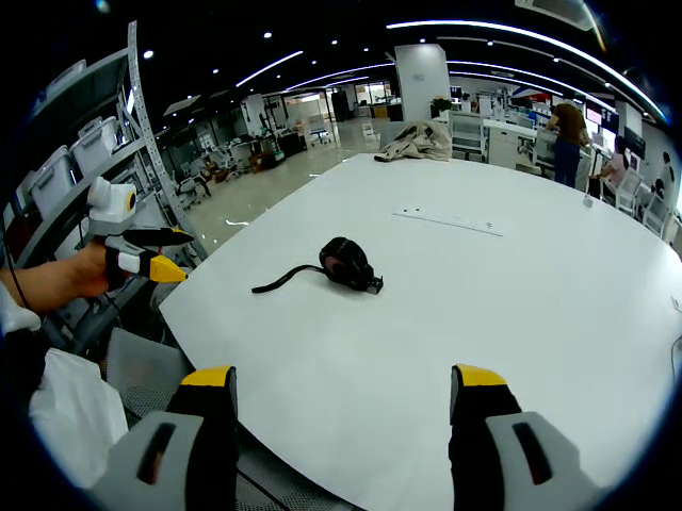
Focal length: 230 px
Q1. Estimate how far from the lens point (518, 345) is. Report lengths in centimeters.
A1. 25.2 centimeters

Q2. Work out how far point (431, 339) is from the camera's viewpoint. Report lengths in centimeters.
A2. 30.4 centimeters

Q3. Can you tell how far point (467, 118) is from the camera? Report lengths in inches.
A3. 84.0 inches

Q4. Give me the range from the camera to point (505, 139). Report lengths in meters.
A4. 2.018 meters

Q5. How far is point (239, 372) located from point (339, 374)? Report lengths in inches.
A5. 6.6 inches

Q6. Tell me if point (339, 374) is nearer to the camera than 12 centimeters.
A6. no

